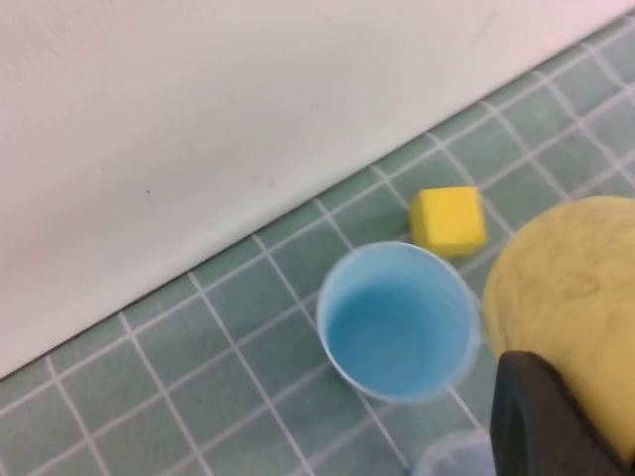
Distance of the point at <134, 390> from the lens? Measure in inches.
15.3 inches
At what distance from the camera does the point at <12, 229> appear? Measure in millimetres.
280 millimetres
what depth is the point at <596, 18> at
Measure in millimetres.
498 millimetres
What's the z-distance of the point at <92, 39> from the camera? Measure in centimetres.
20.9 centimetres
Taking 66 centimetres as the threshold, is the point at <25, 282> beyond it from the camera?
No
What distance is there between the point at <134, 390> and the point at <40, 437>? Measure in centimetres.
6.1 centimetres
